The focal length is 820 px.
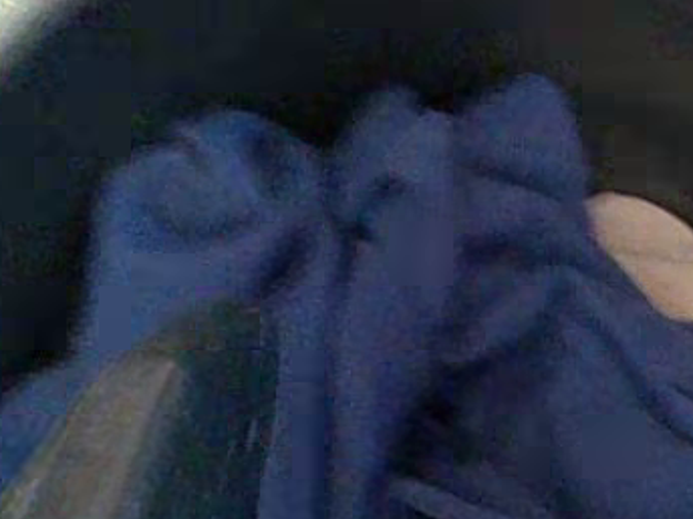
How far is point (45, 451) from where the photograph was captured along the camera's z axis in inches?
2.70

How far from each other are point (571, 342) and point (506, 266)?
2.2 centimetres

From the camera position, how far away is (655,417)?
16.4cm

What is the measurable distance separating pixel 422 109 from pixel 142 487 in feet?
0.405

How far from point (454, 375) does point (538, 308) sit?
0.082 feet

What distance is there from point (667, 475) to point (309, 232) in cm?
8.3

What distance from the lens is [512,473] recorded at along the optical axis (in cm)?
15.4

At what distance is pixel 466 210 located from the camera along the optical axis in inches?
6.83

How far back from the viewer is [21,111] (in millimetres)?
115

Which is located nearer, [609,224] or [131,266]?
[131,266]

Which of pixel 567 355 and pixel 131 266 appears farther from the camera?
pixel 567 355

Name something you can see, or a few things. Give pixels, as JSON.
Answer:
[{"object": "dark blue cloth", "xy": [474, 441]}]

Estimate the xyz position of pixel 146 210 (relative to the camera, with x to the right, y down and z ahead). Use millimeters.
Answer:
(-32, -8, 139)

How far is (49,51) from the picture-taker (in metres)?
0.113

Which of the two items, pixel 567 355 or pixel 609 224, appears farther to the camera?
pixel 609 224

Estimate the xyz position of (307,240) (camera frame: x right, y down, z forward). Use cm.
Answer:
(-0.7, -0.3, 14.7)

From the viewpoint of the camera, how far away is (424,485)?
0.139 m

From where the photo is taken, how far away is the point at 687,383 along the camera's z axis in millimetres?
170
